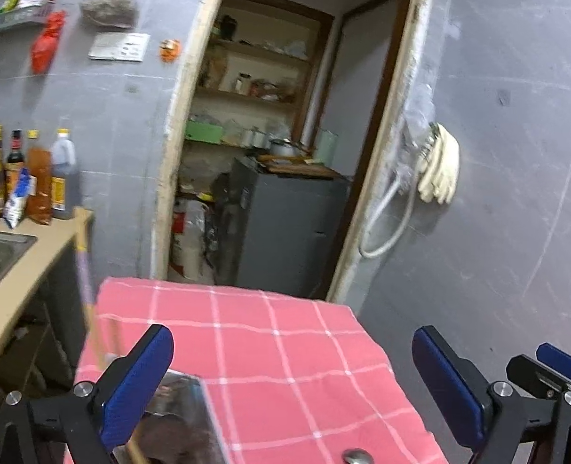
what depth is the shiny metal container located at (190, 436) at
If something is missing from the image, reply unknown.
From the viewpoint of this photo, the shiny metal container located at (190, 436) is 16.0 centimetres away.
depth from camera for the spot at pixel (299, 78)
The distance between the lens and the spot at pixel (299, 78) is 198.8 centimetres.
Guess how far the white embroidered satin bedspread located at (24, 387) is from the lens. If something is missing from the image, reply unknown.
unknown
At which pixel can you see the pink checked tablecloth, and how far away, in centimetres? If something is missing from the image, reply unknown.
(274, 342), 45.2 centimetres
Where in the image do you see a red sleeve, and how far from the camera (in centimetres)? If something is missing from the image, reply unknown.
unknown
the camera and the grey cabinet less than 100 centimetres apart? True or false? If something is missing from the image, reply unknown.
false
